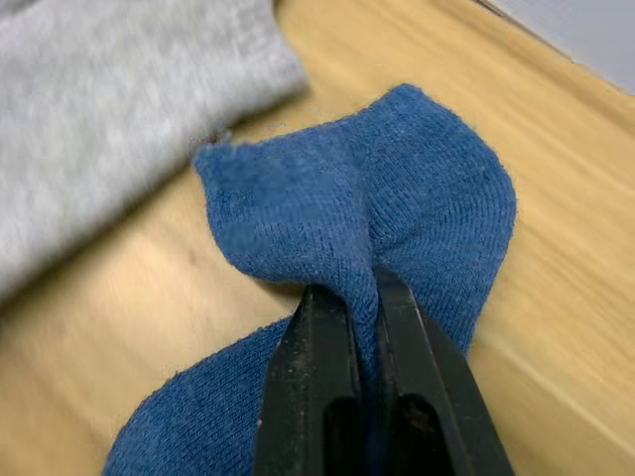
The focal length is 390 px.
Q: What's the camera's distance to the spot at pixel (460, 264), in cm? Round it. Number only.
A: 10
Q: How far back from the lens is the spot at pixel (85, 168), in cm? Round it. Number only.
A: 11
Q: Tell me the distance from the viewpoint to the spot at pixel (536, 198). (Unit: cm) Round it. Number only.
A: 13
